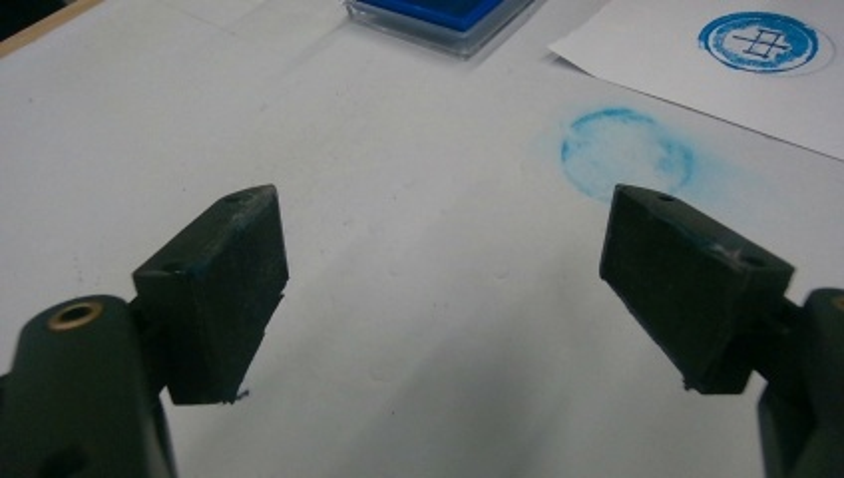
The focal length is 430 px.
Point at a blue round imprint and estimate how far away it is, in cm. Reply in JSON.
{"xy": [620, 146], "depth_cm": 16.4}
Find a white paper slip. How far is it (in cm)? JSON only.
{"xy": [733, 58], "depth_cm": 17.9}
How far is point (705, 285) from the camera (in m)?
0.069
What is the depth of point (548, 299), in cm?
13.5
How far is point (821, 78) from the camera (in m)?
0.165
